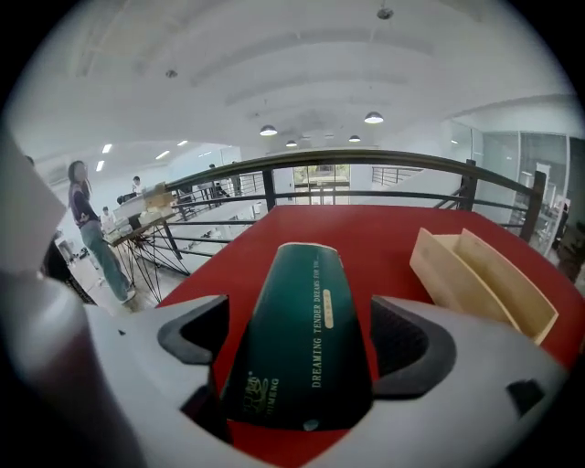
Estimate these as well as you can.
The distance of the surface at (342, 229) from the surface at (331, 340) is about 36.9 cm.
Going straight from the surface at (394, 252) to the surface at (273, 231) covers 34.9 cm.
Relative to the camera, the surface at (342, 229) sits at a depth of 41.4 cm.
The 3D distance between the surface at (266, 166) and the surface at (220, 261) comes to 64.6 cm.
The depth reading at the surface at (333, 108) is 399.0 cm.
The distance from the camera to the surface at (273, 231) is 44.5 cm.
